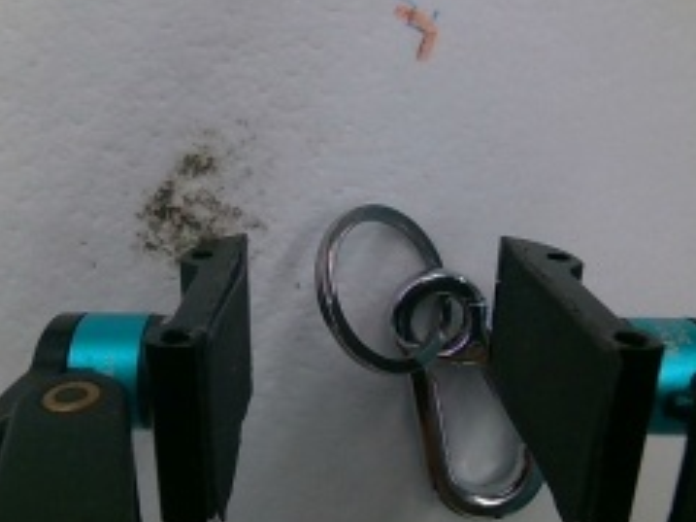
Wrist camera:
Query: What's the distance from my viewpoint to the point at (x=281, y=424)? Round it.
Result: Approximately 5 inches.
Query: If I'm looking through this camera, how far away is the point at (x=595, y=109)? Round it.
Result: Approximately 5 inches.
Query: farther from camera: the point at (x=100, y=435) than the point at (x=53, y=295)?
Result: No.
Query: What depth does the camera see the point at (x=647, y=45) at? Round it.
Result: Approximately 5 inches.
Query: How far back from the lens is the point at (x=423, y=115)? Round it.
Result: Approximately 5 inches.
